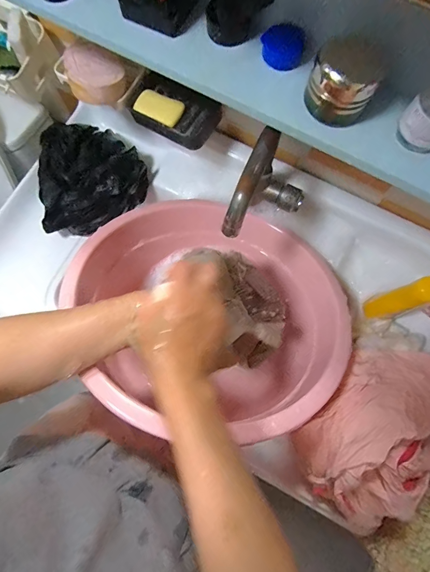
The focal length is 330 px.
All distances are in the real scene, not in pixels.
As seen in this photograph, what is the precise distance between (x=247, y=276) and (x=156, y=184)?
0.831 feet

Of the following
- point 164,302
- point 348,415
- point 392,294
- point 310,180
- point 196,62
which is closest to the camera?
point 164,302

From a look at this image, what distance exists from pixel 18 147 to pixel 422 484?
1.052 metres

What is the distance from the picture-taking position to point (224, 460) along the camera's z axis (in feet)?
0.954

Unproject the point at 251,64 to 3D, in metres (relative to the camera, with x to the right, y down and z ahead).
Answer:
(0.042, -0.256, 0.377)

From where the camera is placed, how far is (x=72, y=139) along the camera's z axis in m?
0.570

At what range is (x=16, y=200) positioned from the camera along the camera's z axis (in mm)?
602

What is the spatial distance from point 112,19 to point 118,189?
0.247 meters

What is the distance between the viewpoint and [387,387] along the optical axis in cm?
46.9

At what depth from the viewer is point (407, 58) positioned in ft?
1.065

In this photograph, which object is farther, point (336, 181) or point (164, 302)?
point (336, 181)

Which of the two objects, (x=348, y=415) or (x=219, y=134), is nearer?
(x=348, y=415)

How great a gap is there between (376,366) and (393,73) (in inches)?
14.85

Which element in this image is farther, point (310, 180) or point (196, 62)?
point (310, 180)

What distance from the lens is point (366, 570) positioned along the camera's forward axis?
1.279 meters

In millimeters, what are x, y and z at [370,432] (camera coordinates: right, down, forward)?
(210, 198, 442)

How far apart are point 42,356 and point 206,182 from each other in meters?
0.439

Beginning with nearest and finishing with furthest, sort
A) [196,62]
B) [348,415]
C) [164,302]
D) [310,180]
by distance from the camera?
[164,302], [196,62], [348,415], [310,180]

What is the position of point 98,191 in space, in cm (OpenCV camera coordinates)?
(-20.3, -16.6, 56.9)

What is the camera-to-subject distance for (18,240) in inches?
23.53

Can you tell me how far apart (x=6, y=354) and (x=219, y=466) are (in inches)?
9.10

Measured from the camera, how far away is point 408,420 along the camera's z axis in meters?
0.434

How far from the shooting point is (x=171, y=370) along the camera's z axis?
321mm
